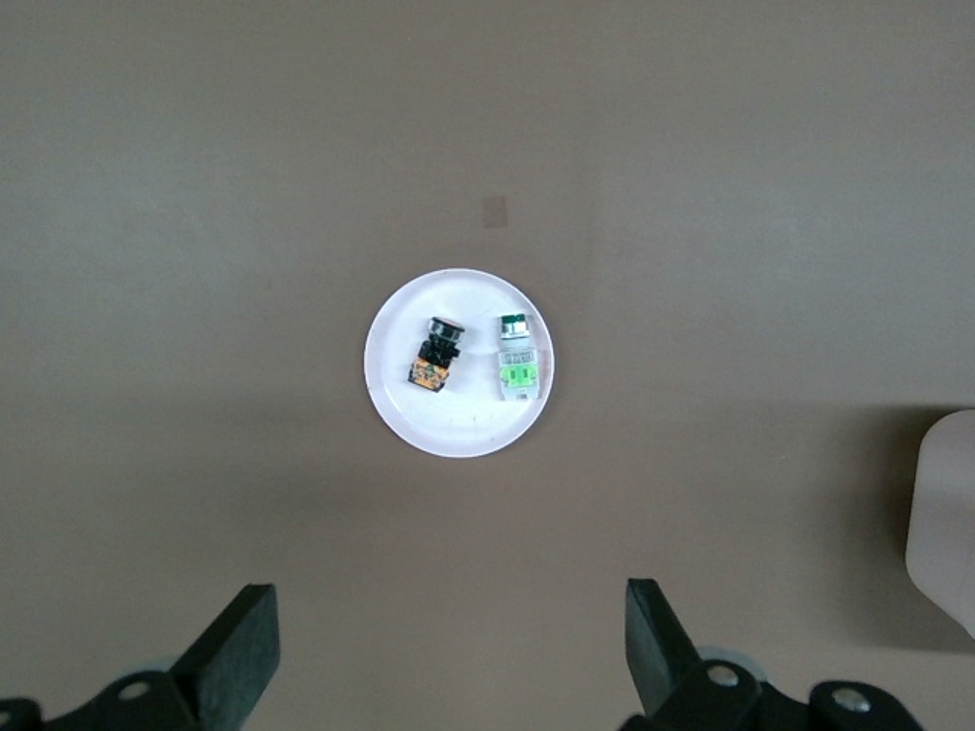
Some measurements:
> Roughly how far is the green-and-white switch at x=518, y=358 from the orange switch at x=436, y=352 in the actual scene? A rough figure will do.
Taking depth into account, the green-and-white switch at x=518, y=358 and the orange switch at x=436, y=352 are 8 centimetres apart.
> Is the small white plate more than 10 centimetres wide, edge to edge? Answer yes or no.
Yes.
